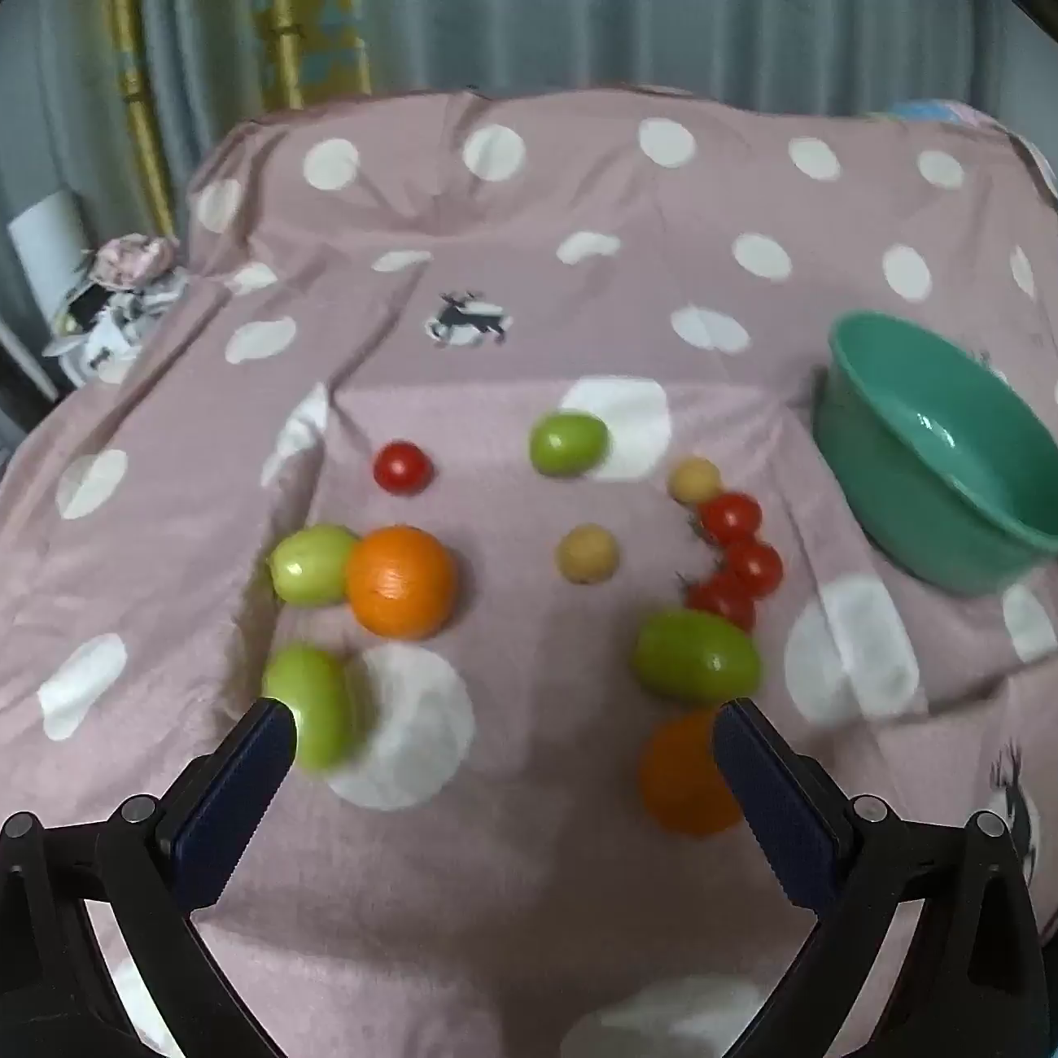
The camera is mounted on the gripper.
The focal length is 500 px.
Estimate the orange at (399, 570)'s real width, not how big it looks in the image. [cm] About 4 cm, judging by the image.
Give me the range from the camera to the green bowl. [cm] I'd estimate 17 cm.
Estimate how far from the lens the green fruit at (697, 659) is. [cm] I'd say 17 cm.
